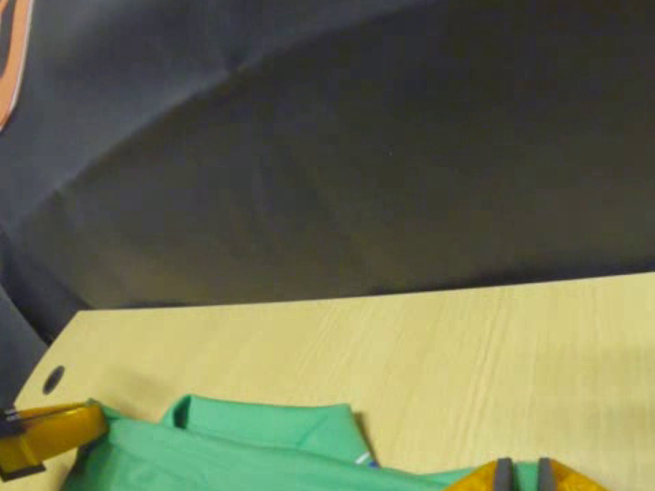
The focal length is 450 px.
Taking depth into account, the spot at pixel <440, 268> and the spot at pixel <319, 14> are 19 centimeters apart.
Between the spot at pixel <389, 441> and the spot at pixel <420, 361>, the distance is 6 centimeters.
Looking through the camera, the spot at pixel <389, 441> is about 19 centimeters away.
The distance from the spot at pixel <174, 85> to the spot at pixel <508, 246> is 24 centimeters.
